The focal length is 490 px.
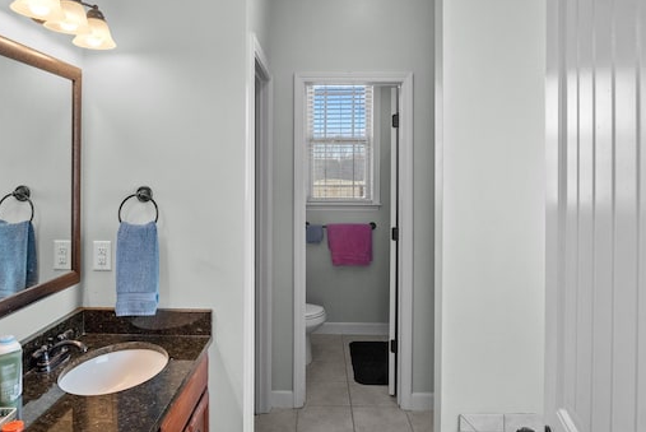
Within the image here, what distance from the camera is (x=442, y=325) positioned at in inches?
76.7

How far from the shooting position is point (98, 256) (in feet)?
6.49

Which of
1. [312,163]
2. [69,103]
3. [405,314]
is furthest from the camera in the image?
[312,163]

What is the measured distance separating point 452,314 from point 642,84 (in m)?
1.41

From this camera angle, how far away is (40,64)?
166 centimetres

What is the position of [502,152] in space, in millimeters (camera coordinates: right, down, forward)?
(692, -244, 1945)

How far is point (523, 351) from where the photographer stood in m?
1.95

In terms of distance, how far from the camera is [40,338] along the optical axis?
1644 mm

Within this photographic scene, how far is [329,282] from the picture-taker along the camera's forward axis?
469cm

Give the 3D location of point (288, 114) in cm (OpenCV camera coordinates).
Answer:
(-22, -63, 309)

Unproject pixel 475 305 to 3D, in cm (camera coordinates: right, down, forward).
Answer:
(60, 35, 195)

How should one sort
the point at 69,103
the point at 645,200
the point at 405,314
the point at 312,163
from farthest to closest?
the point at 312,163
the point at 405,314
the point at 69,103
the point at 645,200

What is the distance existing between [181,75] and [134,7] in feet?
1.09

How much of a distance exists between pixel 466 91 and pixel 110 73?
1.42 metres

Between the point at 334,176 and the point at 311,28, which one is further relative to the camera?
the point at 334,176

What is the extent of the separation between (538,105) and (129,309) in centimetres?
176

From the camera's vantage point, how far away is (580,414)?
87cm

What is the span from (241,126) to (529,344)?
56.2 inches

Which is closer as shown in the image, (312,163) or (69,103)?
(69,103)

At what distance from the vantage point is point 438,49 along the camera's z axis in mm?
2014

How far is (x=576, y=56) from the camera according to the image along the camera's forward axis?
3.01 feet

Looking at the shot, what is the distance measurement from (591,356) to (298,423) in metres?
2.37
